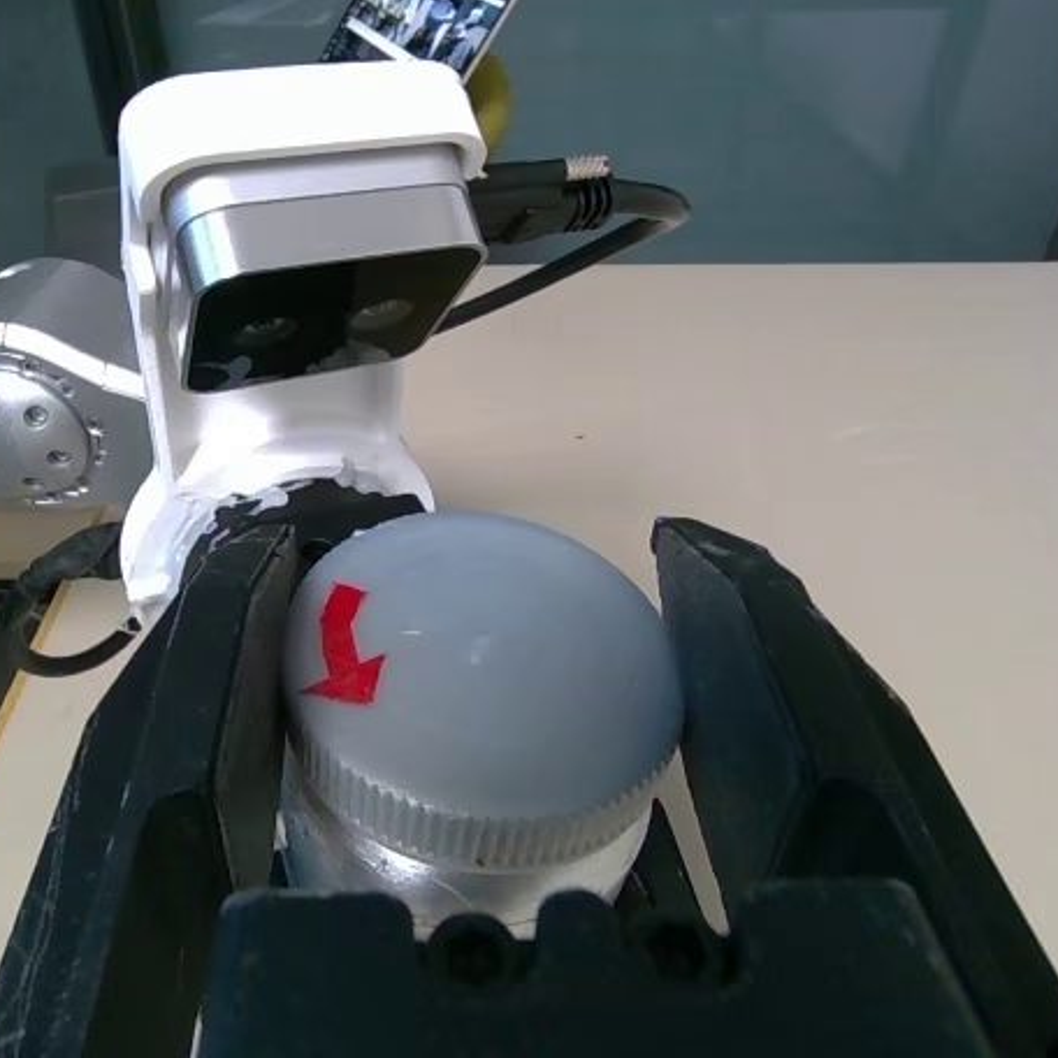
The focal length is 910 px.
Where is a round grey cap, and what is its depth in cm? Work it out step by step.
Position in the image: (474, 664)
Edge pixels: (286, 690), (678, 690)
Size in the image = 678 - 286 = 392 px
True size ≈ 4.6 cm
Distance = focal length · true size / size in the image = 910 · 4.6 / 392 = 10.7 cm
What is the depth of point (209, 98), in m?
0.13
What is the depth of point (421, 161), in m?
0.13
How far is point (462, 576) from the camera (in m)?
0.11
